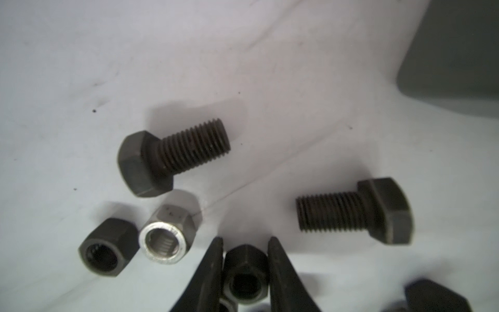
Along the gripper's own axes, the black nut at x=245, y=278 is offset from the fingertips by 0.0 centimetres to the right, 0.5 centimetres down and 1.1 centimetres back.
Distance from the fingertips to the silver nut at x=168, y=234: 4.1 centimetres.
